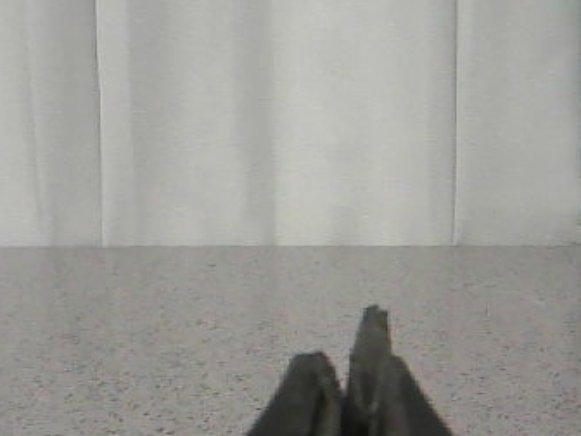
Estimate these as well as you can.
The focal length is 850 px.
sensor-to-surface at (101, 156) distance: 0.76 meters
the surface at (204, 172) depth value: 0.76 meters
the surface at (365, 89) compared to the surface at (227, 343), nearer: The surface at (227, 343)
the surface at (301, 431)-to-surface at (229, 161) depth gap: 0.66 meters
